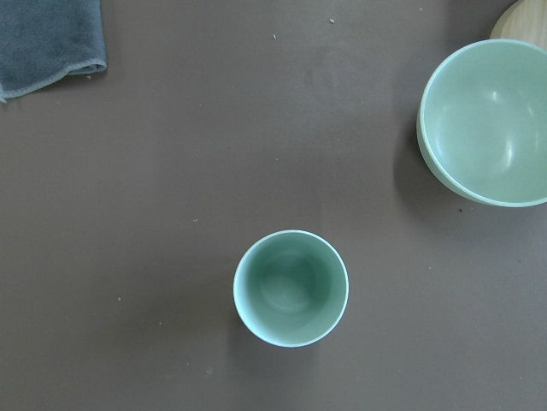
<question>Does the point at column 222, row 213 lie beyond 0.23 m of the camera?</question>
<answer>yes</answer>
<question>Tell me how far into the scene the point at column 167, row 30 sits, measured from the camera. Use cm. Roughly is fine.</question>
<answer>38 cm</answer>
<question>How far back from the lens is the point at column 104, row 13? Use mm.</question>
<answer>384 mm</answer>
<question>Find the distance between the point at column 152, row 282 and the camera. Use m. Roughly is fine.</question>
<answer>0.35 m</answer>
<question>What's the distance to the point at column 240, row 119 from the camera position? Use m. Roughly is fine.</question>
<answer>0.37 m</answer>
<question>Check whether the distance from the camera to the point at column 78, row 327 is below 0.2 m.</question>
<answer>no</answer>
